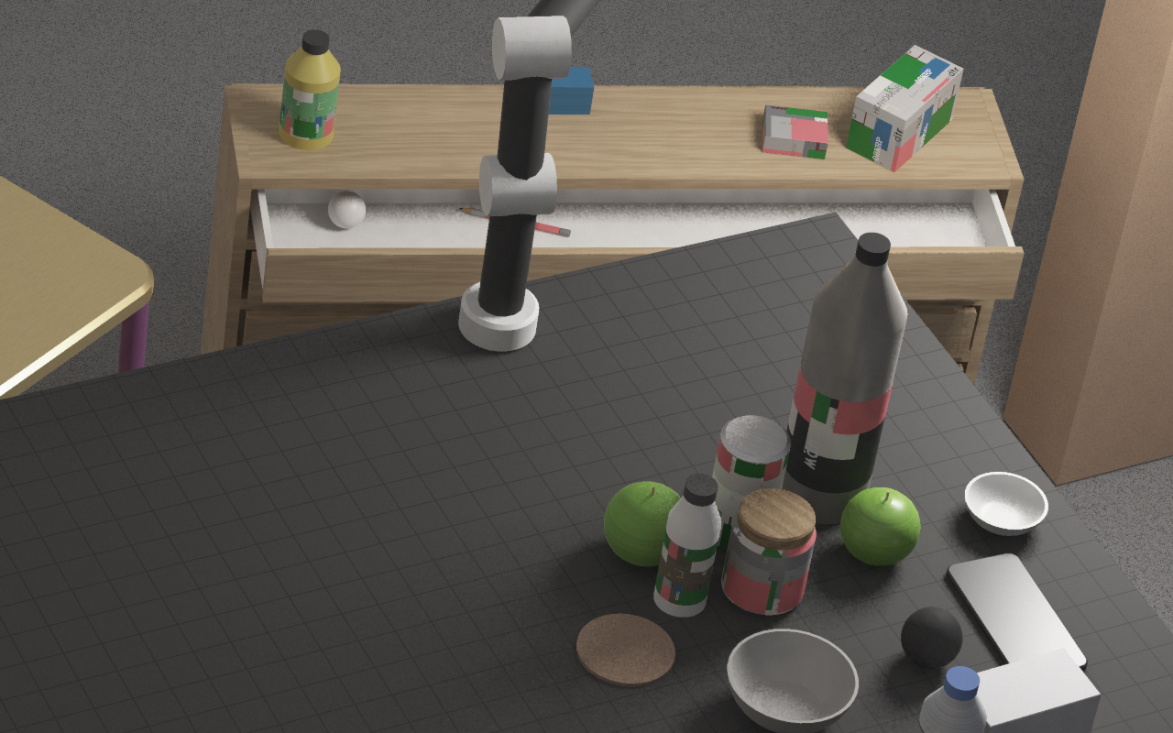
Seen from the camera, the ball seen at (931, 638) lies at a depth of 4.09m.
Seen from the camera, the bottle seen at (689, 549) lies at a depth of 4.08m.
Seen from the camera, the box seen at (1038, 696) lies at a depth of 4.02m.
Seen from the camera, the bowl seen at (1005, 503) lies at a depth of 4.31m.
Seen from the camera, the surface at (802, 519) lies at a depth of 4.11m.
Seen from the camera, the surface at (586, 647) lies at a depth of 4.09m.
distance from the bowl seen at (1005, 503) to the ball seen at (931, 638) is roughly 0.26m
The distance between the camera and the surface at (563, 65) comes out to 4.20m.
